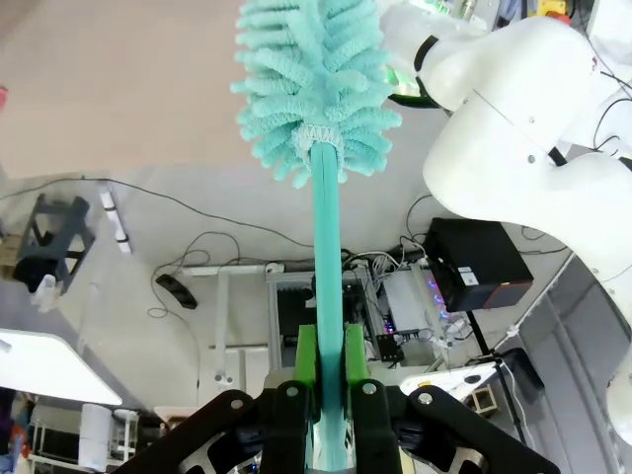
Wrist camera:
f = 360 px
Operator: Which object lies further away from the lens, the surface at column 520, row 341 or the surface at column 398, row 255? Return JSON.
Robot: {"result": "surface at column 520, row 341"}
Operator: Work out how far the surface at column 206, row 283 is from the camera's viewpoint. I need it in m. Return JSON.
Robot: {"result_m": 2.13}
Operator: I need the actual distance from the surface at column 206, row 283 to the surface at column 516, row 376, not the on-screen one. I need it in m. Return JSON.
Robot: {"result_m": 1.94}
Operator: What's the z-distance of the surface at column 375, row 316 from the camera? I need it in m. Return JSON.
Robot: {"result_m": 1.82}
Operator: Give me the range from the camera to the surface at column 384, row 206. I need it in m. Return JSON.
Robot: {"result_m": 1.83}
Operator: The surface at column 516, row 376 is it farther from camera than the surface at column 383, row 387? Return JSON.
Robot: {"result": true}
